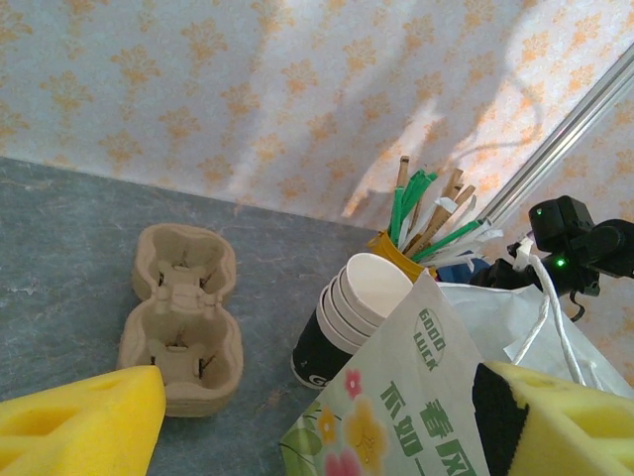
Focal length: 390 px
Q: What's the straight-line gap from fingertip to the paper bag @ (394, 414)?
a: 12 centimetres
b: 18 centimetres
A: b
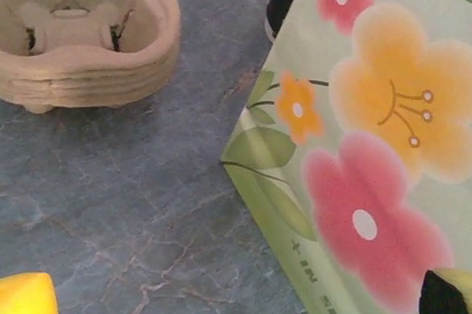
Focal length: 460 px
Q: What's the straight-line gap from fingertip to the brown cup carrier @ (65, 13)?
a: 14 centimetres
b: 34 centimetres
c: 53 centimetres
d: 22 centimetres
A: d
